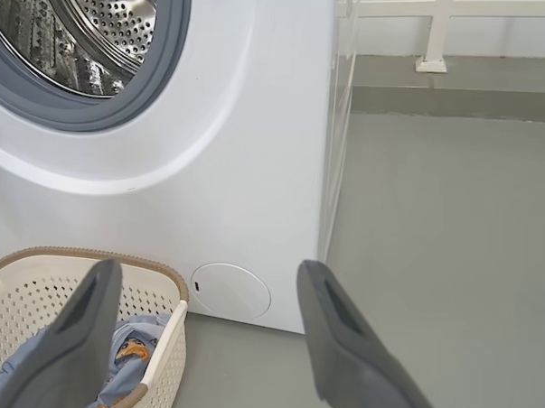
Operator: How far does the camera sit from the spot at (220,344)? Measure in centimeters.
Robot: 58.0cm
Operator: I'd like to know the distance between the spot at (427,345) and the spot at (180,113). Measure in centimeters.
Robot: 41.4cm
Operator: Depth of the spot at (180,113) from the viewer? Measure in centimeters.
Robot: 43.7cm
